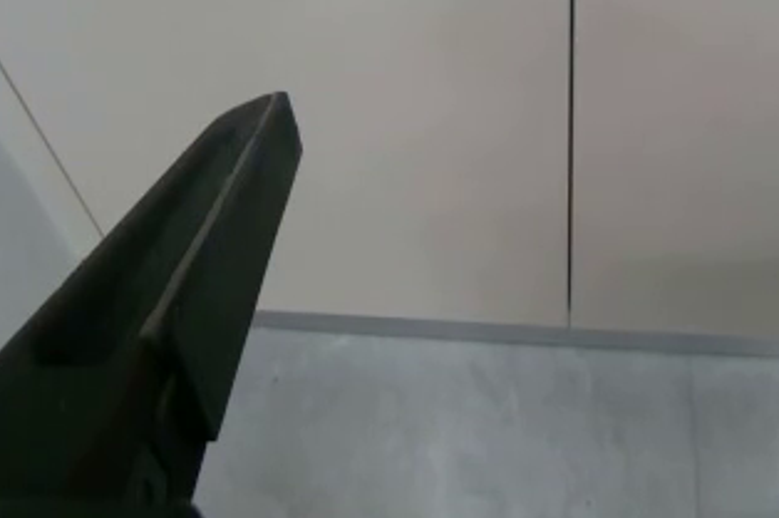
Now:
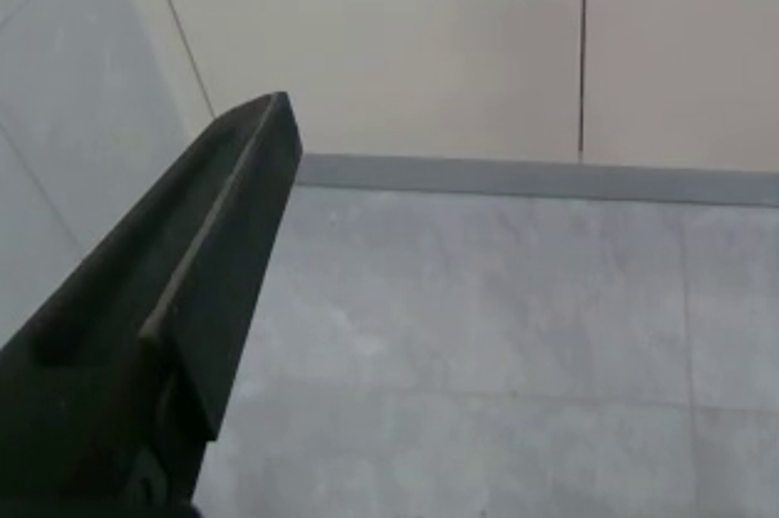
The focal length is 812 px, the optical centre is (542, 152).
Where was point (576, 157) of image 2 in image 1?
[565, 319]
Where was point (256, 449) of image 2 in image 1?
out of view
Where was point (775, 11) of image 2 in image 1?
out of view
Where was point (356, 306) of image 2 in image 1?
[298, 492]
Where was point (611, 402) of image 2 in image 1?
out of view
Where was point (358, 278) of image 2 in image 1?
[303, 454]
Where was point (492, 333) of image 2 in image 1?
out of view
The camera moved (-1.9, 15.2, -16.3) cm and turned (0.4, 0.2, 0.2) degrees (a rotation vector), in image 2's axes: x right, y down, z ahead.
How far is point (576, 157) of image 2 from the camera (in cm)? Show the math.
Same point in image 1: (565, 319)
Lens distortion: small
With the camera's turn undone = (565, 319) rotated by (-0.4, -0.2, -0.2) degrees = (563, 325)
Parallax in y = 325 − 157 = 168 px
Pixels from centre = 325 − 152 = 173 px
Depth = (focal length × move down − pixels from centre × move ahead) ÷ parallax = (812 × 15.2 − 173 × (-16.3)) ÷ 168 = (12342.4 − (-2819.9)) ÷ 168 = 15162.3 ÷ 168 = 90.3 cm
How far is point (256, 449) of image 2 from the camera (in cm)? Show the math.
Same point in image 1: out of view, so can't triangulate
Estimated depth ≈ 80.0 cm
